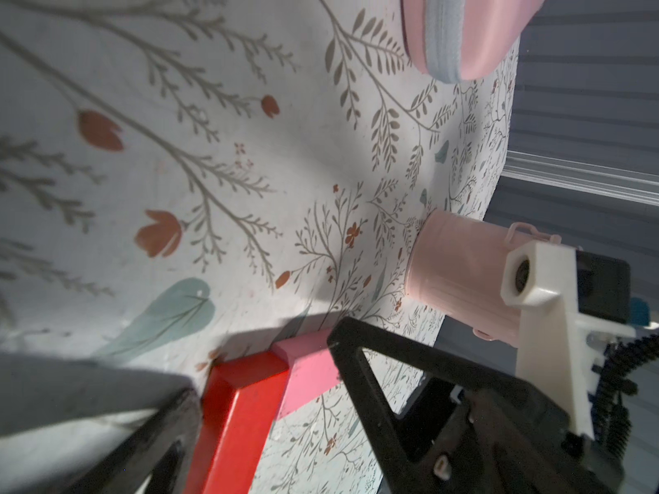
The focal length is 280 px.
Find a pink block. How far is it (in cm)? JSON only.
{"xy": [314, 376], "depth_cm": 13.3}
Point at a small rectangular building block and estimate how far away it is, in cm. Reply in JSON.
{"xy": [242, 397], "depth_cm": 9.4}
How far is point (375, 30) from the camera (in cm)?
11.3
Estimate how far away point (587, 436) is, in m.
0.09
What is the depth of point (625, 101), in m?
0.39
